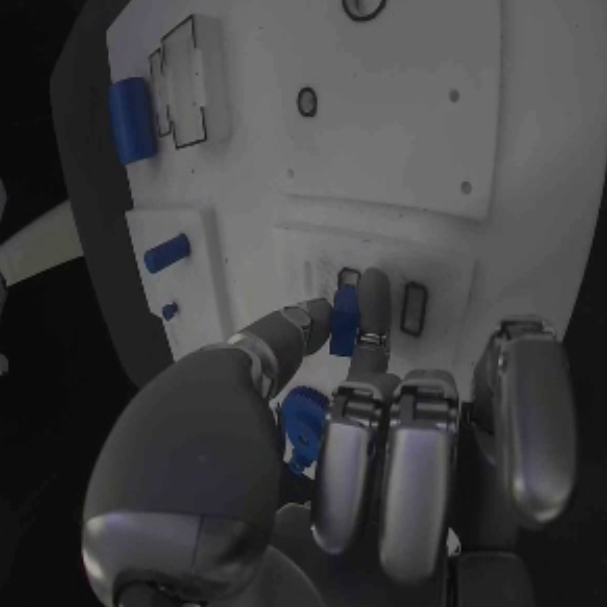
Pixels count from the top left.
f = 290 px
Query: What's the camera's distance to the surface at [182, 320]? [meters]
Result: 0.288 m
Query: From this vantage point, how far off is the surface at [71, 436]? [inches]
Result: 48.4 in
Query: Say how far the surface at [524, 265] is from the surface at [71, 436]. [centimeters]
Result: 190.7 cm
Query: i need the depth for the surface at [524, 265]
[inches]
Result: 4.2 in
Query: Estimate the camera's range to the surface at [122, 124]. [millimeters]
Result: 200 mm
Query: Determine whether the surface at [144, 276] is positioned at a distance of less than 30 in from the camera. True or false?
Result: True
